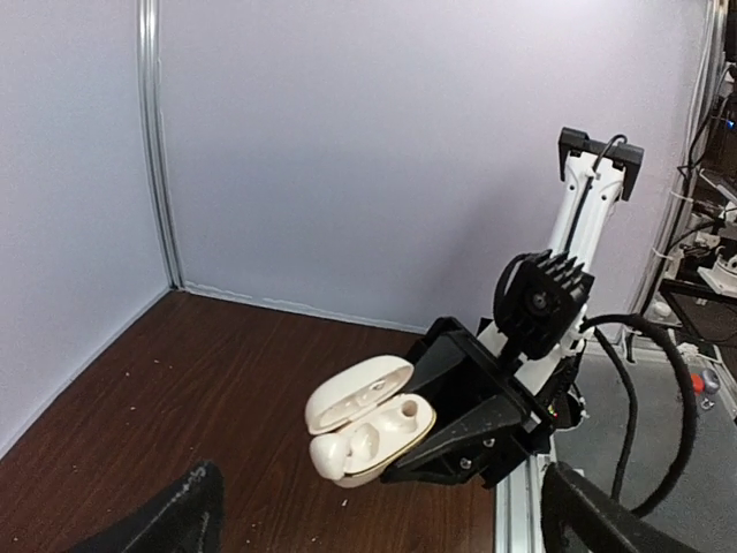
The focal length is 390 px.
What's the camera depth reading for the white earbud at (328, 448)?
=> 136 millimeters
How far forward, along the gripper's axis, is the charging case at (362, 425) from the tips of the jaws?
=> 51 millimeters
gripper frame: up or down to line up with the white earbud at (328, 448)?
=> down
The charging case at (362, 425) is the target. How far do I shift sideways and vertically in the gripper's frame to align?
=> left: 8 millimeters, then down: 26 millimeters
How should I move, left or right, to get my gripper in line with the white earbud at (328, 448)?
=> left
